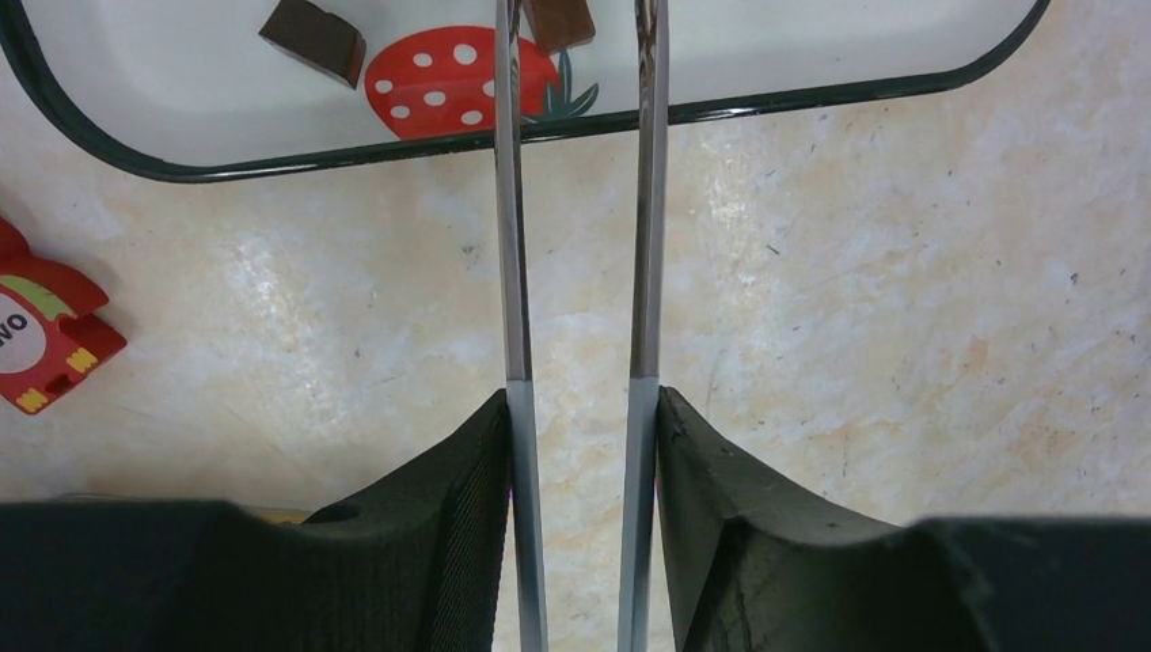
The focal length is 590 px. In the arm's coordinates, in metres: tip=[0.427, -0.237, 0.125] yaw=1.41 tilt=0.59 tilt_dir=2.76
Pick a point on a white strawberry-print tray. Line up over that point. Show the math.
White strawberry-print tray: pixel (154, 75)
Spot straight below the gripper: (548, 301)
Error right in the image ≈ -0.132 m
Error up in the image ≈ 0.084 m
Image right, in the arm's axes = (cos(yaw), sin(yaw)) = (cos(1.41), sin(1.41)) = (0.160, 0.987)
Image up, in the arm's axes = (-sin(yaw), cos(yaw)) = (-0.987, 0.160)
Move = error right × image right + error up × image up = -0.132 × (0.160, 0.987) + 0.084 × (-0.987, 0.160) = (-0.104, -0.117) m
New position = tip + move = (0.427, -0.237) + (-0.104, -0.117) = (0.323, -0.354) m
Distance to move = √((-0.104)² + (-0.117)²) = 0.157 m
Lined up before the move (within 0.02 m)? 0.157 ≥ 0.02, so no
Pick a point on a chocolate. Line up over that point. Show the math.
Chocolate: pixel (310, 33)
Spot straight below the gripper: (548, 301)
Error right in the image ≈ -0.075 m
Error up in the image ≈ 0.095 m
Image right, in the arm's axes = (cos(yaw), sin(yaw)) = (cos(1.41), sin(1.41)) = (0.160, 0.987)
Image up, in the arm's axes = (-sin(yaw), cos(yaw)) = (-0.987, 0.160)
Move = error right × image right + error up × image up = -0.075 × (0.160, 0.987) + 0.095 × (-0.987, 0.160) = (-0.106, -0.059) m
New position = tip + move = (0.427, -0.237) + (-0.106, -0.059) = (0.321, -0.296) m
Distance to move = √((-0.106)² + (-0.059)²) = 0.121 m
Lined up before the move (within 0.02 m)? 0.121 ≥ 0.02, so no
